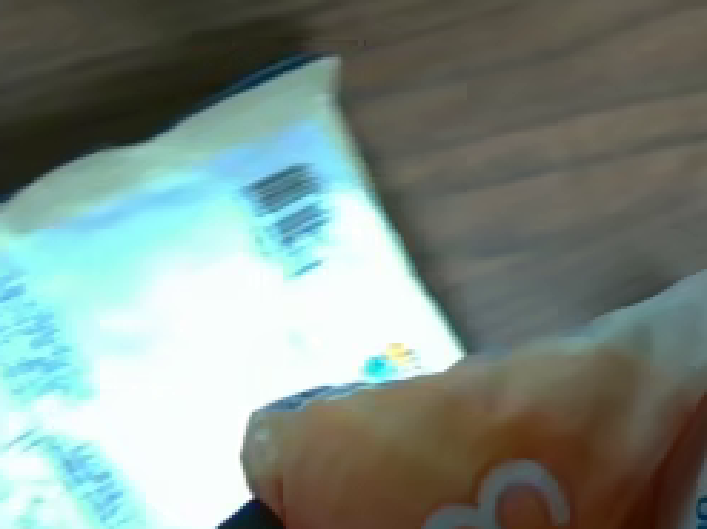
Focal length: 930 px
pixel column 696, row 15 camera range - 26.7cm
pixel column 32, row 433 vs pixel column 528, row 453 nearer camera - pixel column 528, row 453
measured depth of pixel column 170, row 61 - 26.1cm
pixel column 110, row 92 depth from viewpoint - 26.1cm
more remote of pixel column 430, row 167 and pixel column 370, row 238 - pixel column 430, row 167
